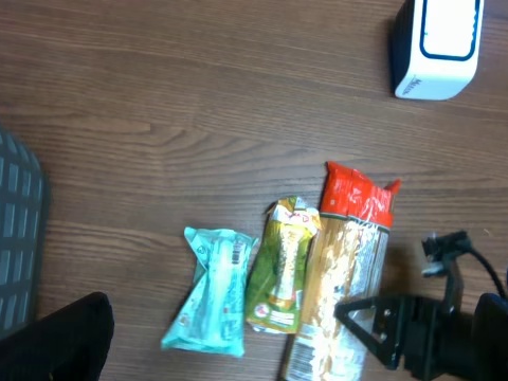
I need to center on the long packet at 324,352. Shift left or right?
Right, no doubt.
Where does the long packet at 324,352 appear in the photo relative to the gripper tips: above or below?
In the photo, the long packet at 324,352 is below the gripper tips.
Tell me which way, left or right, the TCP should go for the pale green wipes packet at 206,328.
Confirmed: left.
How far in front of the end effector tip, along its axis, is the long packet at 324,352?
17.1 cm forward.
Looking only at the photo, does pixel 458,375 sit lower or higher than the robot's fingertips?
In the photo, pixel 458,375 appears lower than the robot's fingertips.
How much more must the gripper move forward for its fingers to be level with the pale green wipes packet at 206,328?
17.4 cm forward.
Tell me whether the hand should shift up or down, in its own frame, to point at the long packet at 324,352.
Shift down.
